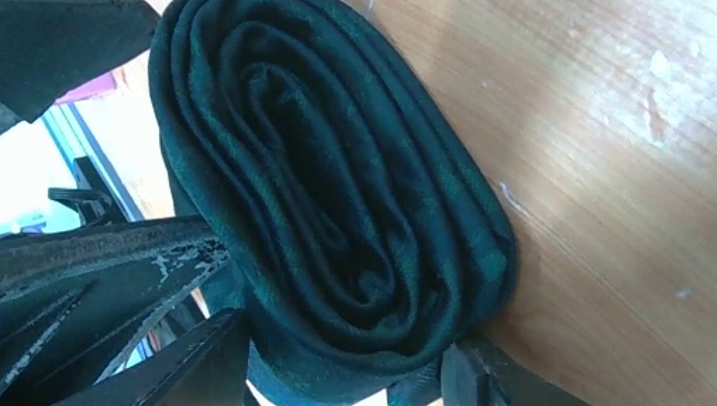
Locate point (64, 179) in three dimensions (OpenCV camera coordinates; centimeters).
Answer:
(-26.0, -2.0, 53.9)

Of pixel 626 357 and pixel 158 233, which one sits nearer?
pixel 626 357

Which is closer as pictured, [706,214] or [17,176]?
[706,214]

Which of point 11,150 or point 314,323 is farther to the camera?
point 11,150

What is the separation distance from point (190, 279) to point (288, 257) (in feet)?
0.132

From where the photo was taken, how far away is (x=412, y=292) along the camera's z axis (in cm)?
12.2

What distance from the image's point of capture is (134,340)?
0.155 m

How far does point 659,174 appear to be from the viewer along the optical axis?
9.6cm

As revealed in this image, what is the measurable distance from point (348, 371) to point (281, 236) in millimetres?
30

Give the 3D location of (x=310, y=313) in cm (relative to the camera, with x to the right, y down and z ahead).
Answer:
(-0.9, 2.2, 11.9)

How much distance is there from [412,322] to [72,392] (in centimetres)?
9.2

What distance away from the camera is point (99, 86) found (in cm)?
32.7

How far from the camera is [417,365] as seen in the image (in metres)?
0.120

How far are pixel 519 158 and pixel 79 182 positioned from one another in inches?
16.16

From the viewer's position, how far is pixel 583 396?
121 millimetres

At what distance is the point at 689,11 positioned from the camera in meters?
0.087

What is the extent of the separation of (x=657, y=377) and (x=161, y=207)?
0.274 meters

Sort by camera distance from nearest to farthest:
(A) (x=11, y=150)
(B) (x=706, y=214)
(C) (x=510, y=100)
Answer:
(B) (x=706, y=214) < (C) (x=510, y=100) < (A) (x=11, y=150)

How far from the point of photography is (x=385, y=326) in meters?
0.122

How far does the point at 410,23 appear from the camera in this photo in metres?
0.134

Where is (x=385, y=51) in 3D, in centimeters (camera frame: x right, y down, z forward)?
(0.6, -3.4, 13.8)

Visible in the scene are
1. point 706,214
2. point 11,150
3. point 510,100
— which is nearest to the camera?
point 706,214

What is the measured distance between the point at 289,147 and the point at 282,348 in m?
0.044
